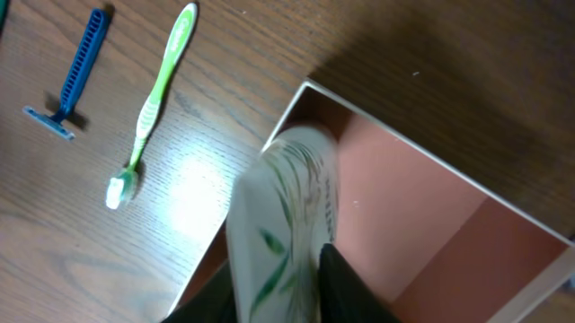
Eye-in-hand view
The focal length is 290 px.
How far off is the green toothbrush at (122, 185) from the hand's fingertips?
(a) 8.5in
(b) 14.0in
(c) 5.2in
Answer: a
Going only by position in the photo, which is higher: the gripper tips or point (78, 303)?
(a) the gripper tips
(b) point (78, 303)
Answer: a
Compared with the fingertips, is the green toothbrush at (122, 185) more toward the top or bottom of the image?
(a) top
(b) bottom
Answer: a
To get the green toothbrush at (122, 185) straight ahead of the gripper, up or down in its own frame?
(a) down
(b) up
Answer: a
